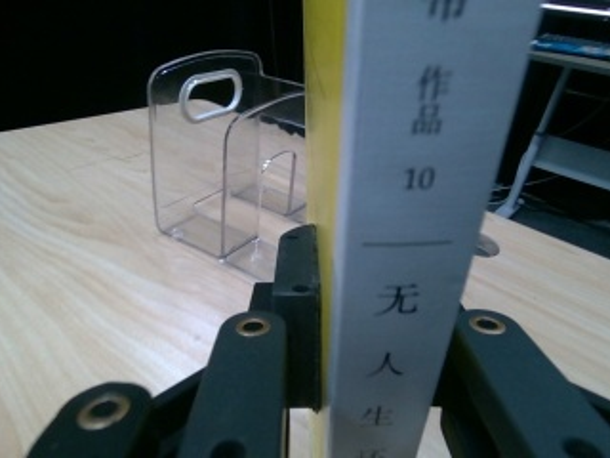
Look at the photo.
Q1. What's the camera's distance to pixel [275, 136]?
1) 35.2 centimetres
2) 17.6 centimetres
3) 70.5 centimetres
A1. 1

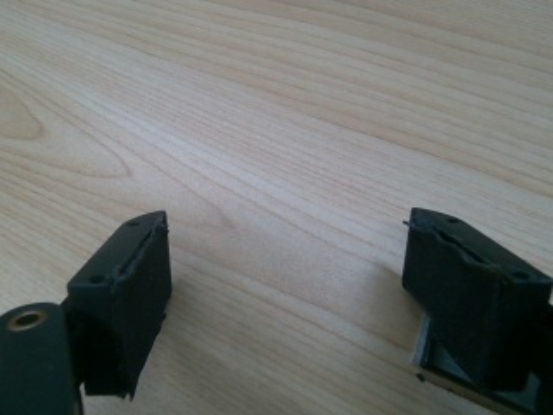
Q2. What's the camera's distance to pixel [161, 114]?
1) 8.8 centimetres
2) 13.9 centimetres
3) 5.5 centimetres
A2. 2

